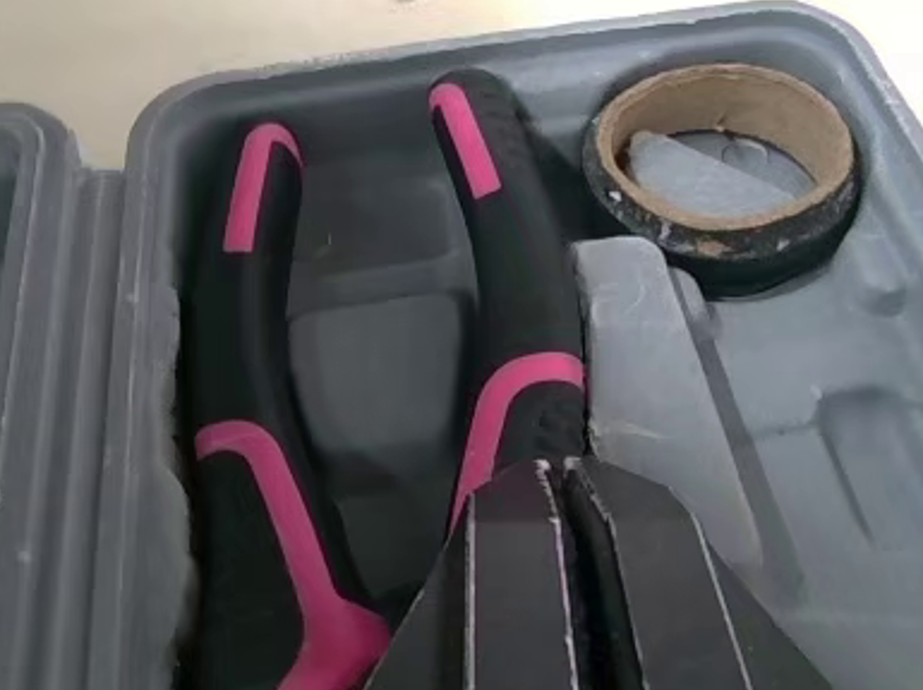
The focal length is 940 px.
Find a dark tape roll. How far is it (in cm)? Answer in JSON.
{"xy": [734, 255], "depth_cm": 13.1}
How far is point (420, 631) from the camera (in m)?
0.068
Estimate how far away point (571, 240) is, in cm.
13.9
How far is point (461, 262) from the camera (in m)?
0.140
